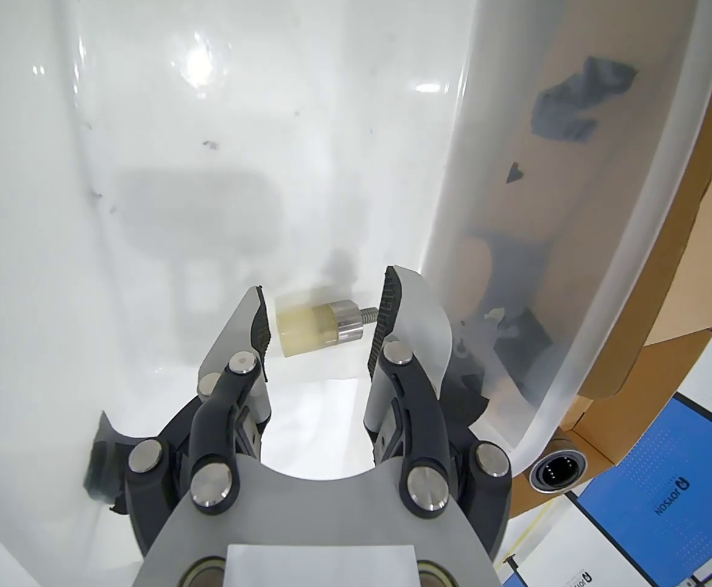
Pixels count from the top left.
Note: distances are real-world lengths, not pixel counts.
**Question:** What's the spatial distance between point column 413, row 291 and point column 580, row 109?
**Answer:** Roughly 9 cm.

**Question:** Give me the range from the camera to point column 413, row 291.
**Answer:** Roughly 11 cm.

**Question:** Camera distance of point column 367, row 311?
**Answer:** Roughly 18 cm.

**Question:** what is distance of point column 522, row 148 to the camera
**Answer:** Roughly 12 cm.

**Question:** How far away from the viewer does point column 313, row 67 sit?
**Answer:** Roughly 12 cm.

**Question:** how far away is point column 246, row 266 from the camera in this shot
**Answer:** Roughly 15 cm.

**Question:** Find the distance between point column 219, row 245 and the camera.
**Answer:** Roughly 14 cm.

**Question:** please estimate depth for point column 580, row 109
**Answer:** Roughly 10 cm.

